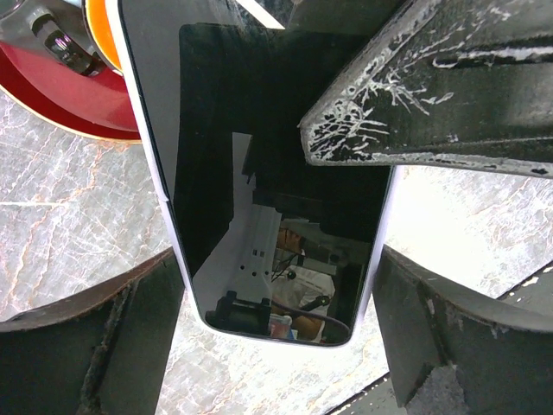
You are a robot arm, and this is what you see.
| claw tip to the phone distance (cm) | 3 |
